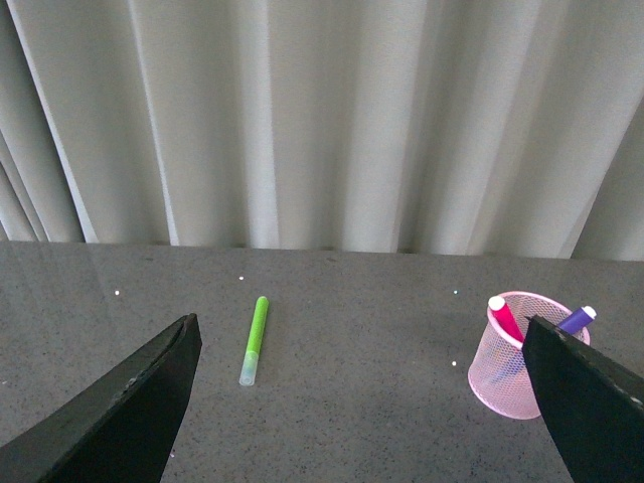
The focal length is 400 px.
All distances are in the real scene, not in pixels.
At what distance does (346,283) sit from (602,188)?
43.4cm

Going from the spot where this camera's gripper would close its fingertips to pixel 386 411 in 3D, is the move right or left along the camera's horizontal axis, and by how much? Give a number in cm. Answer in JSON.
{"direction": "right", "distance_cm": 5.7}

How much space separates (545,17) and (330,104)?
0.278 m

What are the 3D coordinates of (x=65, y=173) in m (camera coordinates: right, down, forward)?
(-0.371, -0.106, 0.577)

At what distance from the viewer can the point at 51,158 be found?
0.587 metres

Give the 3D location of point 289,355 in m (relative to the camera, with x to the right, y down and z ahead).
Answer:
(-0.037, 0.125, 0.461)

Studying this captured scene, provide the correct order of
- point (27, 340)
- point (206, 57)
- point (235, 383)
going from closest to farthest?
point (235, 383) → point (27, 340) → point (206, 57)

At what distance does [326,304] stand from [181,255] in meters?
0.253

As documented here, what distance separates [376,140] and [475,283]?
0.840 feet

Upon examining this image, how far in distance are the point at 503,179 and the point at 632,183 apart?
0.205 m

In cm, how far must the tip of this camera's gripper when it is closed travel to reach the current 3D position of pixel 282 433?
32.0

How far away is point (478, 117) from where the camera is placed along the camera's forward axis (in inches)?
21.49

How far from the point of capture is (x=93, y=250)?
63.6cm

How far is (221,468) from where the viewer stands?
0.347 metres

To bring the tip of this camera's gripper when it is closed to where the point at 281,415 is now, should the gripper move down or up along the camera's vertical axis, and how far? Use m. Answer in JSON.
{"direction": "down", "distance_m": 0.145}

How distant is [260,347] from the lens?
461 mm

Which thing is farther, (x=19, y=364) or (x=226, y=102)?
(x=226, y=102)

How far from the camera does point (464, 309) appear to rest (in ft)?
1.781

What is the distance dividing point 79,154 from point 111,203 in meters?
0.090

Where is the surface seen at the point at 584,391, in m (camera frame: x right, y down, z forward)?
(0.053, 0.029, 0.080)

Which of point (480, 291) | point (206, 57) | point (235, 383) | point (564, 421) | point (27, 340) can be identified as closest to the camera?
point (564, 421)

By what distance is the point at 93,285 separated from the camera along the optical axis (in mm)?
559

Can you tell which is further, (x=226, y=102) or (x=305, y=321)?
(x=226, y=102)

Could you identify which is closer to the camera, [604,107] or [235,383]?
[235,383]

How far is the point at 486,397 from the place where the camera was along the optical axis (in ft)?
1.369

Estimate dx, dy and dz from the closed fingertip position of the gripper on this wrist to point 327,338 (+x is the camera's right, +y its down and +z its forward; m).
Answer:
(-0.002, 0.090, 0.385)

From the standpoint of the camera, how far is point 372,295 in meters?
0.561
